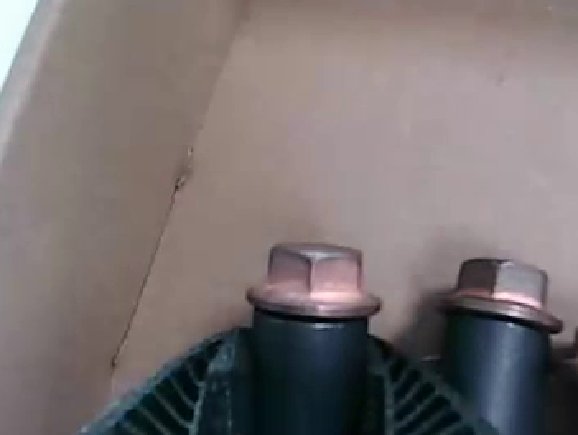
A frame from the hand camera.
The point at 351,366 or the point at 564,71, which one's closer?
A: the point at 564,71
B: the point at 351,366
B: the point at 351,366
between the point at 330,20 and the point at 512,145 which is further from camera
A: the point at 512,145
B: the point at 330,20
B: the point at 330,20
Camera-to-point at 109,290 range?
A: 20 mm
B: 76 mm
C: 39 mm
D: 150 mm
D: 150 mm
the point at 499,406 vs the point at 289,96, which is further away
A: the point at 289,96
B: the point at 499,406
A: the point at 289,96
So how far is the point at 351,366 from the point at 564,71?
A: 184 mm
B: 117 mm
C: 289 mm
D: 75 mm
D: 75 mm
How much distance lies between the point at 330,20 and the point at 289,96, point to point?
20 mm
